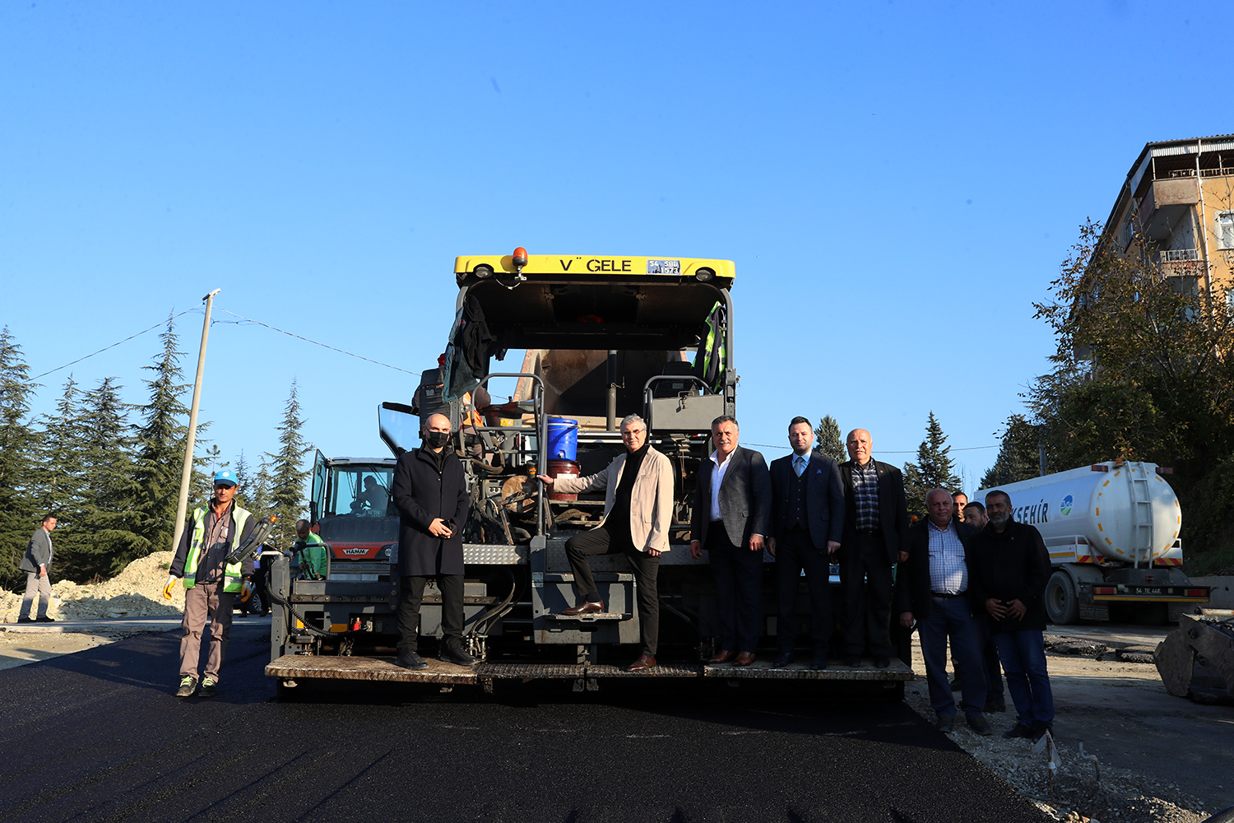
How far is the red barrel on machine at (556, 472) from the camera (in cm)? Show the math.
Endpoints: (563, 459), (563, 501)
Real size ≈ 33.7 cm
Size in pixels = 501 - 459 = 42 px
Focal length ≈ 950 px
Depth = focal length × real size / size in pixels = 950 × 33.7 / 42 = 762.3 cm
